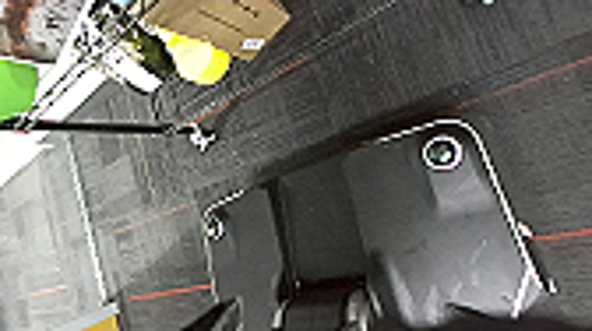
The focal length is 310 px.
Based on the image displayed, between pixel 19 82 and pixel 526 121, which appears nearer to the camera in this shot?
pixel 19 82

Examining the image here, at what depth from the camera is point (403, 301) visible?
509 mm

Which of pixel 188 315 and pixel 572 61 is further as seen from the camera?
pixel 188 315

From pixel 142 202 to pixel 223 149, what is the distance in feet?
1.736

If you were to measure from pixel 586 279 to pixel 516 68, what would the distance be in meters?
0.445

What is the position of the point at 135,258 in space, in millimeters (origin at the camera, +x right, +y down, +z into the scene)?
(-687, 410, 1387)

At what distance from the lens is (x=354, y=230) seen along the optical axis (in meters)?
0.595

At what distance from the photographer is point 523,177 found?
64.3 centimetres

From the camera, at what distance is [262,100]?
96.5cm

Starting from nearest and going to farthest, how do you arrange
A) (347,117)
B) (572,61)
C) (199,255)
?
(572,61)
(347,117)
(199,255)

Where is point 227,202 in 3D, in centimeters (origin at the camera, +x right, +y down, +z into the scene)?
(-14.7, 8.4, 75.1)

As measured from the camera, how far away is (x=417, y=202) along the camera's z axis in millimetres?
505

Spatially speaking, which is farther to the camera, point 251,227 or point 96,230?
point 96,230

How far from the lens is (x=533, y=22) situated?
24.15 inches

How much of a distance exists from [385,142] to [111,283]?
5.114ft

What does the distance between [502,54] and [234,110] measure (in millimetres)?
738

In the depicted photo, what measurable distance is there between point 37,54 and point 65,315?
1386 millimetres

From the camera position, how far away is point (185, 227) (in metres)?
1.201

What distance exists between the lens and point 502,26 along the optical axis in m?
0.639

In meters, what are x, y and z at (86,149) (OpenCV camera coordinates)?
(-1.010, -0.094, 1.537)

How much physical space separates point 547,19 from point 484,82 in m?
0.152

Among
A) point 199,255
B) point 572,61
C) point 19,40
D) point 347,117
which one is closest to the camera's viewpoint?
point 19,40

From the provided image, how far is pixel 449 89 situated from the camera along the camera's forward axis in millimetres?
699
